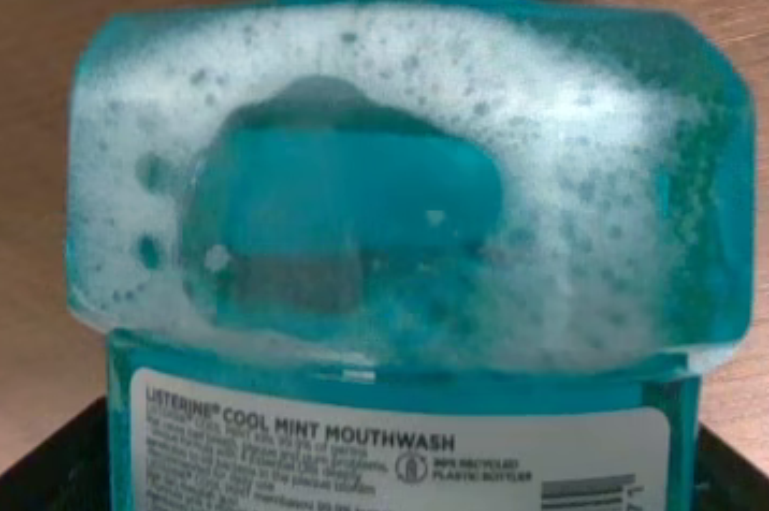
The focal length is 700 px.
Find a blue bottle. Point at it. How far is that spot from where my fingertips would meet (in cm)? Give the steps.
Where the fingertips would meet: at (381, 438), depth ≈ 9.5 cm
Blue bottle: at (411, 164), depth ≈ 5.5 cm
Forward = object depth - fingertip depth = 5.5 - 9.5 = -4.0 cm
Right of the fingertips ≈ 0.2 cm
Down from the fingertips ≈ -3.6 cm
Straight-line distance = √(forward² + right² + down²) = √((-4.0)² + 0.2² + (-3.6)²) = 5.4 cm
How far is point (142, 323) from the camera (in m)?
0.06
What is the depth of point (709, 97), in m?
0.06
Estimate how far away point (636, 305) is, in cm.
5.6
